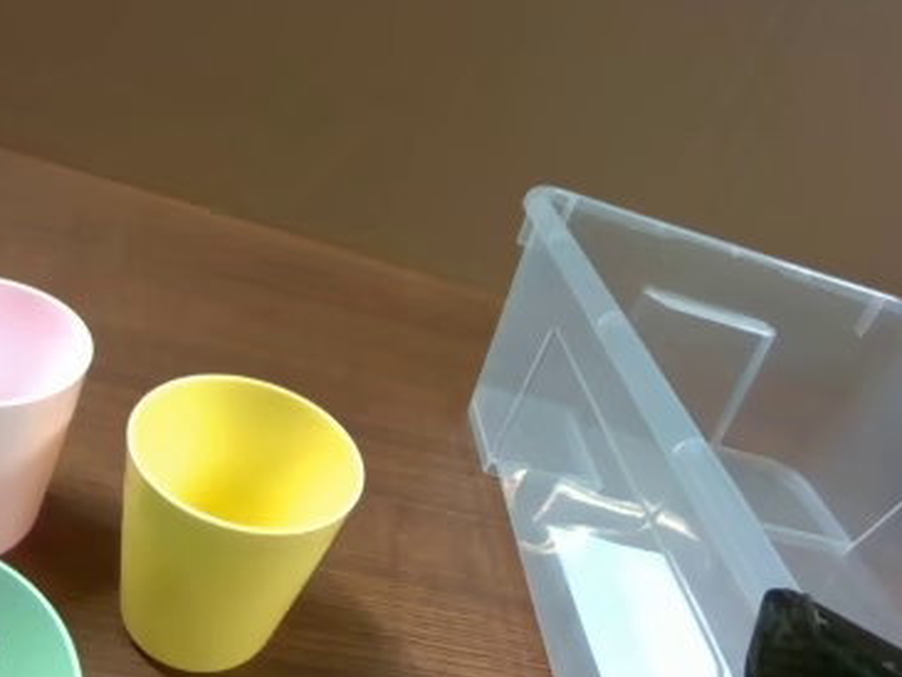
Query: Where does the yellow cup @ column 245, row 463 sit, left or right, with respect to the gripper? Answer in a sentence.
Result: For alignment with the yellow cup @ column 245, row 463, the direction of travel is left.
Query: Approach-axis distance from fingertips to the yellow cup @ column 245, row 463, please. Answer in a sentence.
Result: Only counting the approach direction, the yellow cup @ column 245, row 463 is forward of the fingertip plane by 179 mm.
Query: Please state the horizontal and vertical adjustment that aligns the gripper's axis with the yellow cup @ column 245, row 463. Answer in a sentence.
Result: The sideways and vertical offset from the gripper's axis to the yellow cup @ column 245, row 463 is 46 mm left and 100 mm down.
